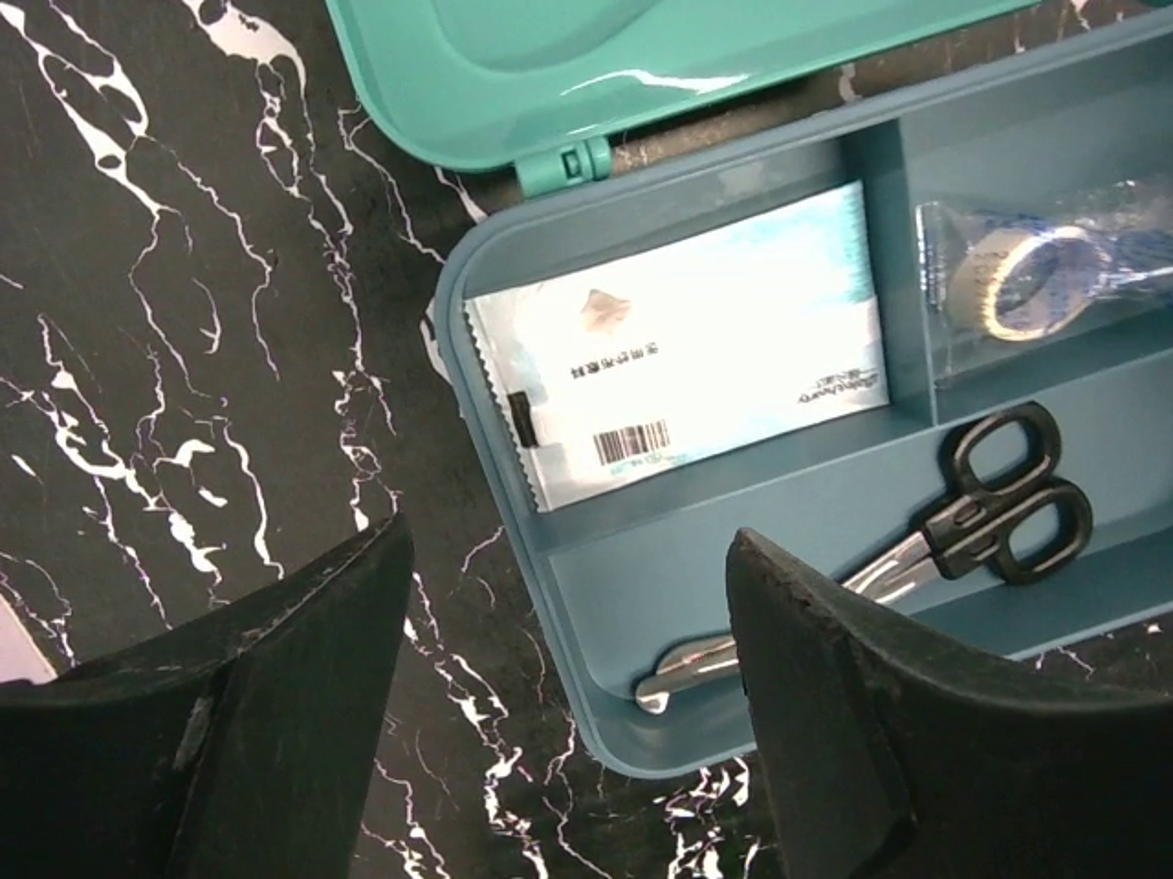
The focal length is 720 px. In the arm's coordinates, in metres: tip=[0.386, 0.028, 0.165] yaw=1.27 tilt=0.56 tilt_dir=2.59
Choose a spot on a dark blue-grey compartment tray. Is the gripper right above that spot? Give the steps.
Dark blue-grey compartment tray: at (1045, 123)
Where the gripper would land: (543, 466)
Gap right in the image ≈ 0.127 m
Gap up in the image ≈ 0.083 m
Image right, in the arm's axes = (cos(yaw), sin(yaw)) = (cos(1.27), sin(1.27)) = (0.296, 0.955)
Image up, in the arm's axes = (-sin(yaw), cos(yaw)) = (-0.955, 0.296)
Move = gap right × image right + gap up × image up = 0.127 × (0.296, 0.955) + 0.083 × (-0.955, 0.296) = (-0.042, 0.146) m
New position = tip + move = (0.386, 0.028) + (-0.042, 0.146) = (0.344, 0.174) m
Distance to move = √((-0.042)² + 0.146²) = 0.152 m
Lined up (within 0.02 m)? 0.152 ≥ 0.02, so no
